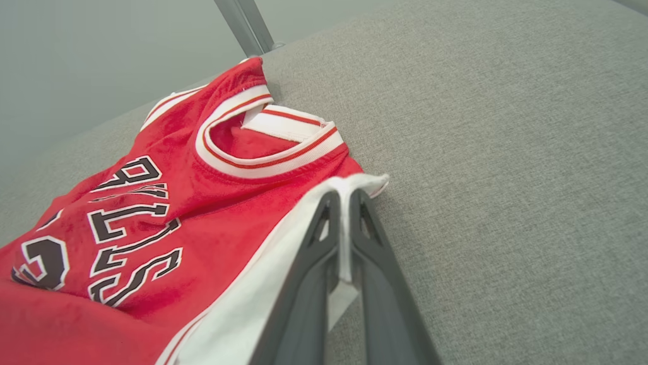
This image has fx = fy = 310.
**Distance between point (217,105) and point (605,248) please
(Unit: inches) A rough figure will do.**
12 in

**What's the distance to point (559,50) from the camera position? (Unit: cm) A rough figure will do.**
25 cm

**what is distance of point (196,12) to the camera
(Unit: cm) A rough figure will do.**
64 cm

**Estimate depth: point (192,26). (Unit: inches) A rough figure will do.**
26 in

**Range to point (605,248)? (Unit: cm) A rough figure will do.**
16 cm

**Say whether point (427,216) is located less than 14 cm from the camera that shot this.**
No

